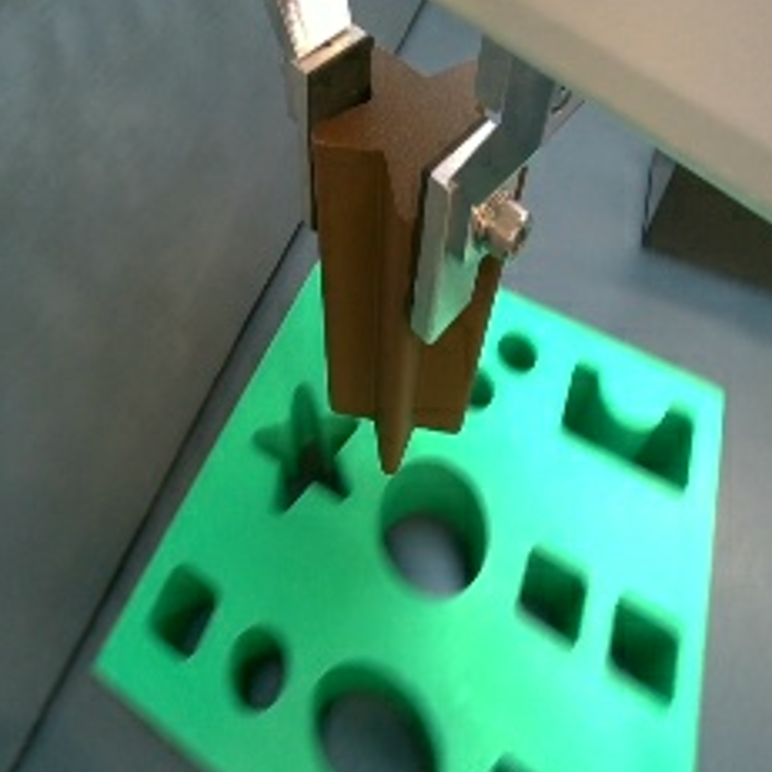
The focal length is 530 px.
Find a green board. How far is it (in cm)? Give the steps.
Location: (576, 492)
Opposite edges: (174, 519), (710, 564)
Apparent size = sqrt((710 - 174)**2 + (564 - 519)**2) = 538 px
Real size ~ 25.0 cm
Depth = focal length * real size / apparent size = 530 * 25.0 / 538 = 24.6 cm
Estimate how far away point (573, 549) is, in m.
0.240
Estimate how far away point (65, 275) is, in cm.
28.2
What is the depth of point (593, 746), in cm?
20.5
